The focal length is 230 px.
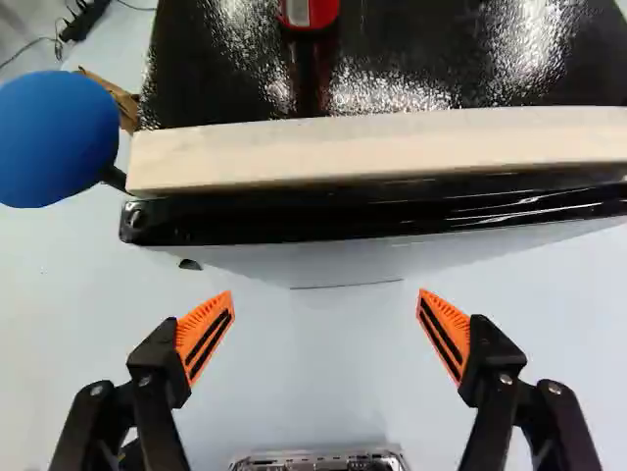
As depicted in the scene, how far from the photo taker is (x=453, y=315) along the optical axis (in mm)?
142

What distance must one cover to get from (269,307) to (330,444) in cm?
51.8

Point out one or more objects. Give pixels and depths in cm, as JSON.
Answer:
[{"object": "pale wooden strip", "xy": [382, 146], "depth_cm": 17.3}]

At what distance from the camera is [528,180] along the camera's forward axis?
0.565 ft

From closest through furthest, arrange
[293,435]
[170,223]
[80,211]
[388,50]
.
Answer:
[170,223]
[388,50]
[293,435]
[80,211]

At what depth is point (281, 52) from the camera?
7.64 inches

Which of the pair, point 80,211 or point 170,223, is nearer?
point 170,223

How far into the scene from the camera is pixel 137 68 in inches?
47.19

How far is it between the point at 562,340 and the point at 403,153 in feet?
3.96

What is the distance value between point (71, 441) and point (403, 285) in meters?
0.96

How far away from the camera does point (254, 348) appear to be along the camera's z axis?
0.89 m

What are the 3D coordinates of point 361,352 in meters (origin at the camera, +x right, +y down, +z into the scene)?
(0.140, 0.398, 0.882)

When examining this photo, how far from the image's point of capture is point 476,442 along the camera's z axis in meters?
0.08

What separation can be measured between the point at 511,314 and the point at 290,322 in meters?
0.87

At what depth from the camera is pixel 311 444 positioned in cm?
81.2

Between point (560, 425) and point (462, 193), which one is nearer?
point (560, 425)

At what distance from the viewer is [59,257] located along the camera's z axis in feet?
3.24

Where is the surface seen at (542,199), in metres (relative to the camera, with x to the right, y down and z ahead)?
(0.165, -0.036, 0.175)
